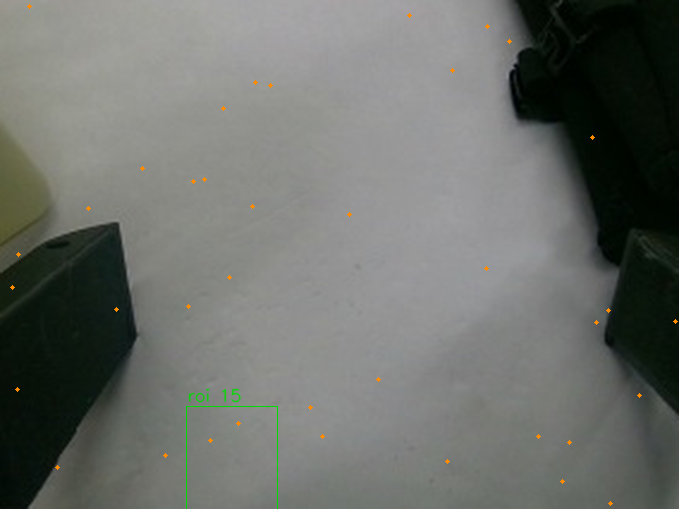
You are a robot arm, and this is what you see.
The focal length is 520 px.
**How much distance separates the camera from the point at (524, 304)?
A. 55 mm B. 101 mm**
B. 101 mm

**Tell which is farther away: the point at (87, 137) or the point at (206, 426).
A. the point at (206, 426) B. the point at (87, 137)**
B. the point at (87, 137)

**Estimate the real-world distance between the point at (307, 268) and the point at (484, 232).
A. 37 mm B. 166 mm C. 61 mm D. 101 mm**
A. 37 mm

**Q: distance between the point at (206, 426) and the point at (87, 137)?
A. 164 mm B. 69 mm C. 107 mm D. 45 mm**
B. 69 mm

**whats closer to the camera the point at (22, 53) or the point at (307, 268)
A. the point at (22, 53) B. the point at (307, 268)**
B. the point at (307, 268)

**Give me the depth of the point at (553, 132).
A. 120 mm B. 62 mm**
A. 120 mm

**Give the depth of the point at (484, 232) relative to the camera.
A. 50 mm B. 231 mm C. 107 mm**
C. 107 mm

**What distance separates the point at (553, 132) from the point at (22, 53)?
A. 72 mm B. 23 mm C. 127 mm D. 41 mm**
C. 127 mm

